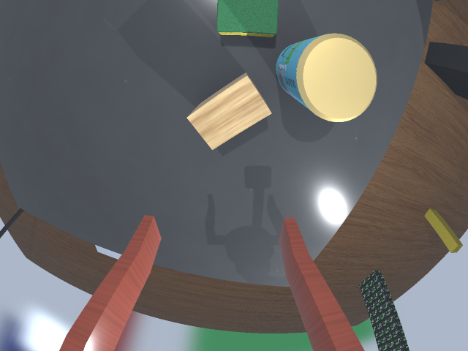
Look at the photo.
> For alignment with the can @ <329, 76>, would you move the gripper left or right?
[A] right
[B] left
[A]
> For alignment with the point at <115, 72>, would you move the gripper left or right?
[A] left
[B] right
[A]
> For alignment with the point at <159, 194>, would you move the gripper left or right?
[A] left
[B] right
[A]
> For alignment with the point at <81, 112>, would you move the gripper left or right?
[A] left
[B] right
[A]
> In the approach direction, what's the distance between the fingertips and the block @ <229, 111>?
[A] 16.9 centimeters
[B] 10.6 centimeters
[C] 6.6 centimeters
[B]
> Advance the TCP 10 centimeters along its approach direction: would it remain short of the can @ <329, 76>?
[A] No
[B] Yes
[A]
